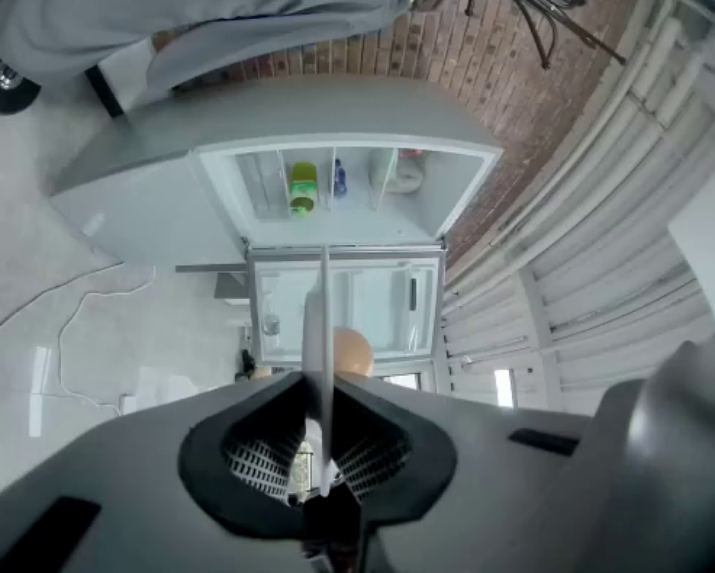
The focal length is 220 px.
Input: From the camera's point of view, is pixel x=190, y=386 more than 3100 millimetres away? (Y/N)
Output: N
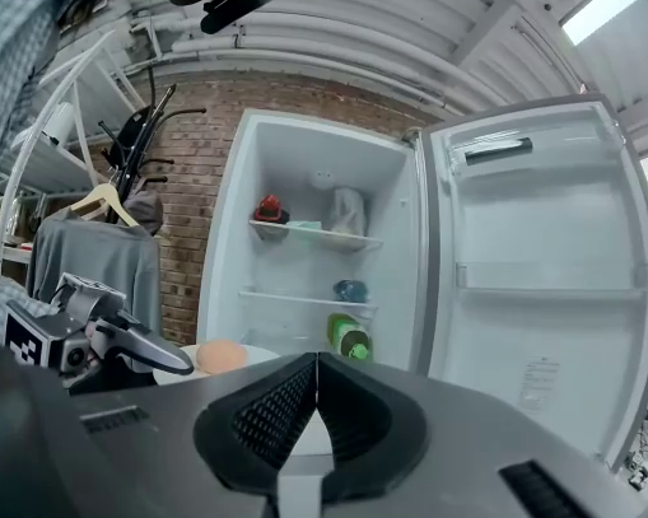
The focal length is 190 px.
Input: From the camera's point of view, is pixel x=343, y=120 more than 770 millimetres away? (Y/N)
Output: Y
